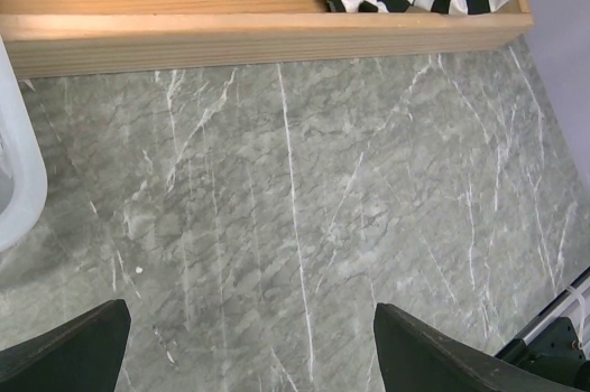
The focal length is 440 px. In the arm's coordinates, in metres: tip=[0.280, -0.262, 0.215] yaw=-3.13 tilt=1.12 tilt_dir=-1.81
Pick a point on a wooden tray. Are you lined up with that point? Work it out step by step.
Wooden tray: pixel (61, 31)
Where the gripper would land if lowered vertically: (140, 324)
Error right in the image: about -0.072 m
Error up in the image: about 0.180 m
Image right, in the arm's axes = (cos(yaw), sin(yaw)) = (cos(-3.13), sin(-3.13)) = (-1.000, -0.012)
Image up, in the arm's axes = (-sin(yaw), cos(yaw)) = (0.012, -1.000)
Move = error right * image right + error up * image up = -0.072 * (-1.000, -0.012) + 0.180 * (0.012, -1.000) = (0.074, -0.179) m
Target = tip + move = (0.280, -0.262) + (0.074, -0.179) = (0.354, -0.441) m
Distance to move = sqrt(0.074^2 + (-0.179)^2) = 0.194 m
Lined up (within 0.02 m)? 0.194 >= 0.02, so no
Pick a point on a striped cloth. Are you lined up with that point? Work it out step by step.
Striped cloth: pixel (375, 3)
Where the gripper would land if lowered vertically: (140, 324)
Error right in the image: about 0.179 m
Error up in the image: about 0.293 m
Image right, in the arm's axes = (cos(yaw), sin(yaw)) = (cos(-3.13), sin(-3.13)) = (-1.000, -0.012)
Image up, in the arm's axes = (-sin(yaw), cos(yaw)) = (0.012, -1.000)
Move = error right * image right + error up * image up = 0.179 * (-1.000, -0.012) + 0.293 * (0.012, -1.000) = (-0.175, -0.295) m
Target = tip + move = (0.280, -0.262) + (-0.175, -0.295) = (0.105, -0.557) m
Distance to move = sqrt((-0.175)^2 + (-0.295)^2) = 0.343 m
Lined up (within 0.02 m)? 0.343 >= 0.02, so no
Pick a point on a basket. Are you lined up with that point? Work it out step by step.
Basket: pixel (1, 208)
Where the gripper would land if lowered vertically: (140, 324)
Error right in the image: about -0.087 m
Error up in the image: about 0.052 m
Image right, in the arm's axes = (cos(yaw), sin(yaw)) = (cos(-3.13), sin(-3.13)) = (-1.000, -0.012)
Image up, in the arm's axes = (-sin(yaw), cos(yaw)) = (0.012, -1.000)
Move = error right * image right + error up * image up = -0.087 * (-1.000, -0.012) + 0.052 * (0.012, -1.000) = (0.088, -0.051) m
Target = tip + move = (0.280, -0.262) + (0.088, -0.051) = (0.368, -0.313) m
Distance to move = sqrt(0.088^2 + (-0.051)^2) = 0.102 m
Lined up (within 0.02 m)? 0.102 >= 0.02, so no
